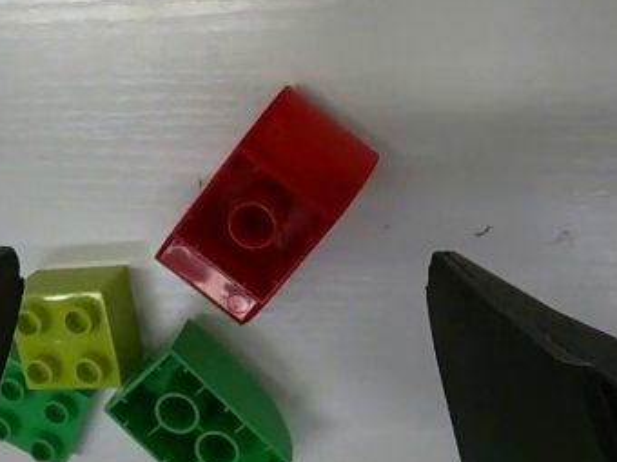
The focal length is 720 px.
Operator: To put the green brick near (193, 408) where the yellow-green brick near (77, 334) is, should it go right or left in the photo?
Robot: left
Operator: Which way, up or down in the image, would the yellow-green brick near (77, 334) have to slide to end up at the green brick near (193, 408)?
Robot: down
